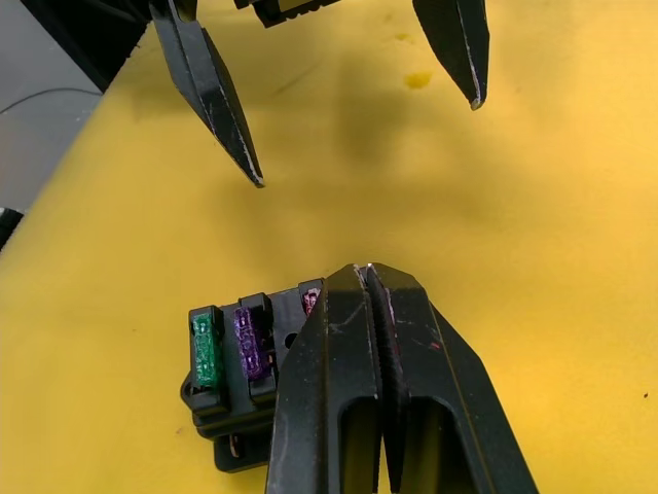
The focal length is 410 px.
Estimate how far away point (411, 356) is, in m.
0.064
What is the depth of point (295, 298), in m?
0.125
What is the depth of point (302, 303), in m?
0.123
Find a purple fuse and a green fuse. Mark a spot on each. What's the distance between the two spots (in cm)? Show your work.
Purple fuse: at (254, 360), depth ~ 11.1 cm
Green fuse: at (209, 362), depth ~ 11.5 cm
Offset across the image ~ 1.4 cm
Depth offset = 11.5 - 11.1 = 0.4 cm
Total distance = sqrt(offset across the image**2 + depth offset**2) = sqrt(1.4**2 + 0.4**2) = 1.5 cm
